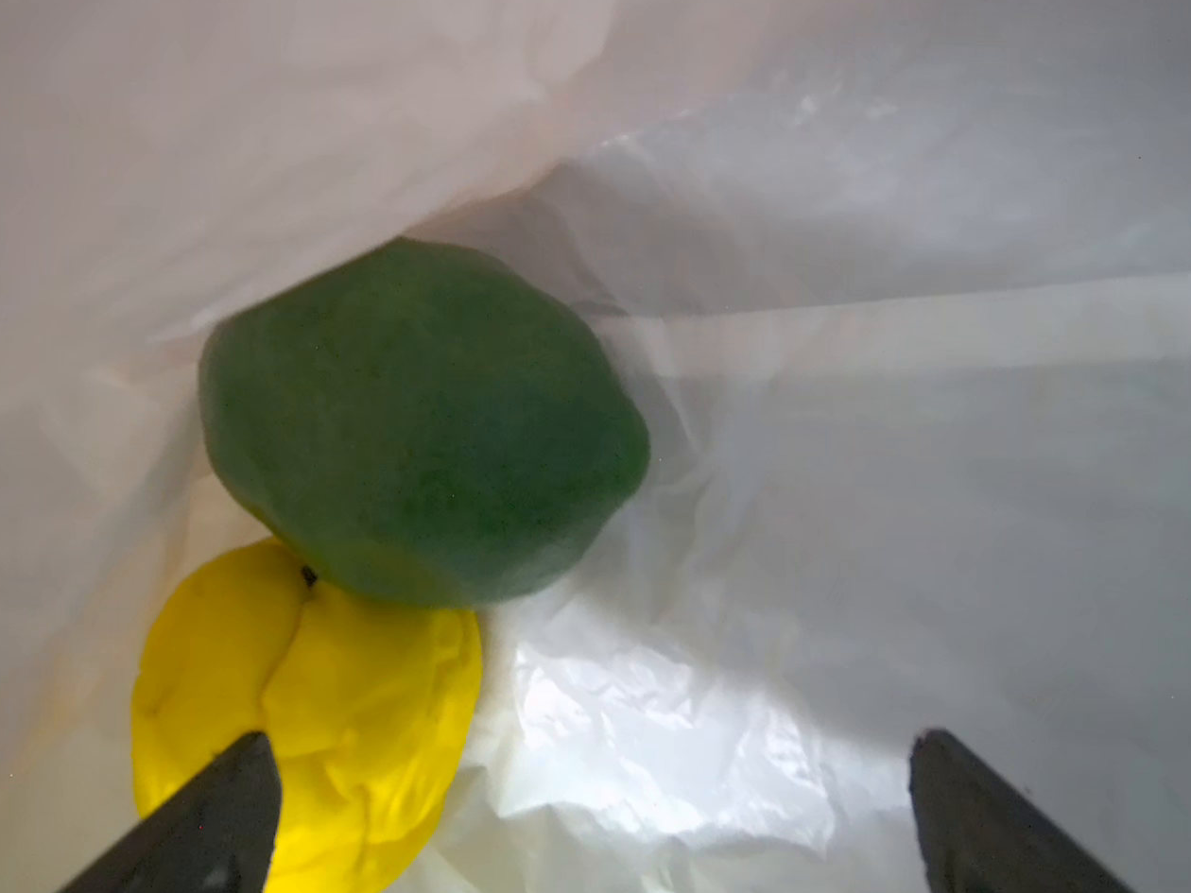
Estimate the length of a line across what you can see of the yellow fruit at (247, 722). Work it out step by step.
True size ≈ 6.5 cm
Edge pixels: (136, 683), (444, 793)
Apparent size = √((444 - 136)² + (793 - 683)²) = 327 px
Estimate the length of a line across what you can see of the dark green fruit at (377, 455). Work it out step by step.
True size ≈ 7.3 cm
Edge pixels: (257, 516), (599, 345)
Apparent size = √((599 - 257)² + (516 - 345)²) = 382 px
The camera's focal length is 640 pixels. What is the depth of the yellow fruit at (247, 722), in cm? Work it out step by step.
Depth = focal length × true size / apparent size = 640 × 6.5 / 327 = 12.7 cm
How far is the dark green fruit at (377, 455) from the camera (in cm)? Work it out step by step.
Depth = focal length × true size / apparent size = 640 × 7.3 / 382 = 12.2 cm
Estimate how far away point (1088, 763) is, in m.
0.11
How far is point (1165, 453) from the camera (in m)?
0.11
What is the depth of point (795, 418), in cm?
13.1
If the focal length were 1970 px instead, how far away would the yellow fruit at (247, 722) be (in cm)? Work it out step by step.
Depth = focal length × true size / apparent size = 1970 × 6.5 / 327 = 39.2 cm
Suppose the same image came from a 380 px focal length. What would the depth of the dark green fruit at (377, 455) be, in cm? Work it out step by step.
Depth = focal length × true size / apparent size = 380 × 7.3 / 382 = 7.3 cm
